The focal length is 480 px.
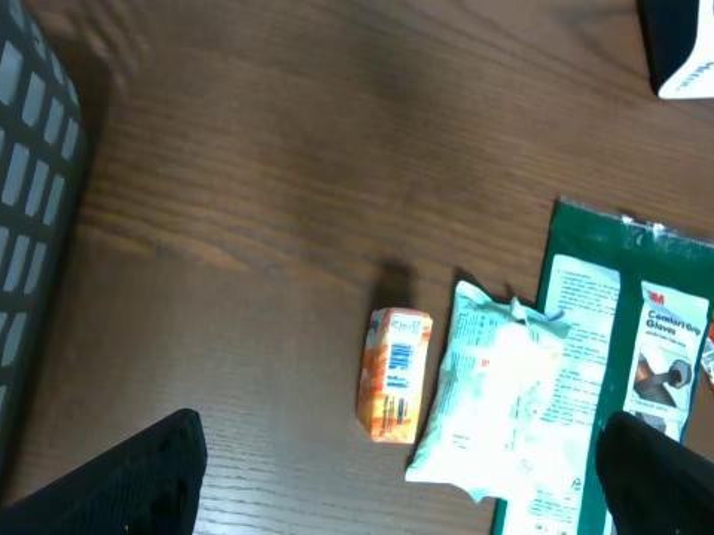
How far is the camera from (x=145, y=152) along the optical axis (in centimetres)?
32.2

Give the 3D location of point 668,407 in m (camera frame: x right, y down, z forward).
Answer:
(0.222, 0.100, 0.324)

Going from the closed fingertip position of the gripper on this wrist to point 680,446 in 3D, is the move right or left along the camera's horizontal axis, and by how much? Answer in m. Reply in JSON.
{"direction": "right", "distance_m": 0.044}

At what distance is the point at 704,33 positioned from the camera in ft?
1.035

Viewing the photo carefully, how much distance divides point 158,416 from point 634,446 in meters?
0.288

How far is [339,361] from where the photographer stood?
320 mm

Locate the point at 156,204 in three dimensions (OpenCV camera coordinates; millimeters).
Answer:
(-127, -40, 319)

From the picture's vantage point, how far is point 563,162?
358 millimetres

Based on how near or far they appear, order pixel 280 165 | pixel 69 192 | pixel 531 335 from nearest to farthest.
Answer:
pixel 69 192 → pixel 531 335 → pixel 280 165

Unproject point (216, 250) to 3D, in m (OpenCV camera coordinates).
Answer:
(-0.090, -0.011, 0.320)

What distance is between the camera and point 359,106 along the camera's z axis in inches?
13.55

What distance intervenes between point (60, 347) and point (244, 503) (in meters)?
0.146

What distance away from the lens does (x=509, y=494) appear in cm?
30.8

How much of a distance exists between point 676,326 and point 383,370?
0.753ft

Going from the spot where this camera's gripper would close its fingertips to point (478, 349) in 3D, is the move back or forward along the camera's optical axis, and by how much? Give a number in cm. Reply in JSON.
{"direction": "forward", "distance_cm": 21.0}

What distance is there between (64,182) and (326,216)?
5.87 inches

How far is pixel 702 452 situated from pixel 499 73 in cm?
32.8

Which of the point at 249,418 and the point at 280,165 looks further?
the point at 280,165

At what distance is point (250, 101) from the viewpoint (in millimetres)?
335

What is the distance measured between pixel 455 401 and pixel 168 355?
18.1 centimetres

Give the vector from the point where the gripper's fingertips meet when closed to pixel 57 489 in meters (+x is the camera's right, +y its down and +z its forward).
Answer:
(-0.046, -0.005, -0.029)

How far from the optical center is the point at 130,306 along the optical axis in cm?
31.0

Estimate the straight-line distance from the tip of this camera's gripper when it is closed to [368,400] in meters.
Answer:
0.196

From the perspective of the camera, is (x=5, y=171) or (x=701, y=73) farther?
(x=701, y=73)

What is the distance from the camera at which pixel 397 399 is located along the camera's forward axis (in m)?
0.270

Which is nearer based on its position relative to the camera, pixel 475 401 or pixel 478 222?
pixel 475 401

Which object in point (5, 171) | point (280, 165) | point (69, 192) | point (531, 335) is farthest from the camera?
point (280, 165)
